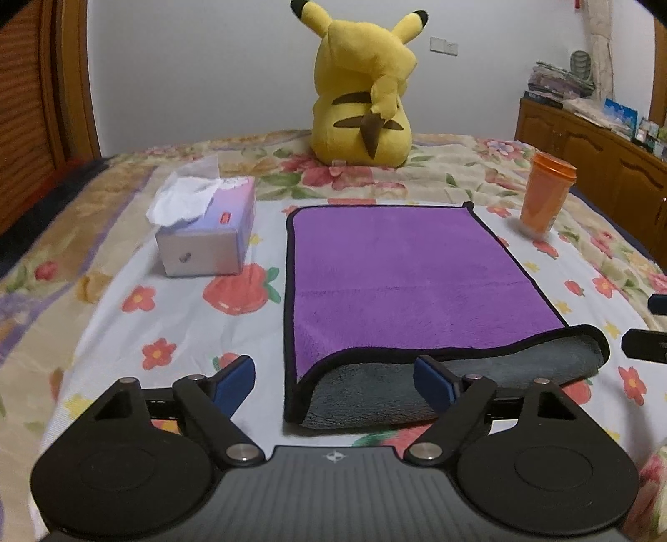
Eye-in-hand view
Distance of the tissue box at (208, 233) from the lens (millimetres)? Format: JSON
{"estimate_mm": 275}
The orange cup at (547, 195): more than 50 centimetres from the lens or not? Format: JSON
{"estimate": false}
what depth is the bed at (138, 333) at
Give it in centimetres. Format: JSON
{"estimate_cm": 23.6}
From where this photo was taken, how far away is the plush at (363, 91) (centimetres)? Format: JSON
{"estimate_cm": 54.6}
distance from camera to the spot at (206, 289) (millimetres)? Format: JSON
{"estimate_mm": 287}
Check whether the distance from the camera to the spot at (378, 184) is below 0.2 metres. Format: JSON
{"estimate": false}
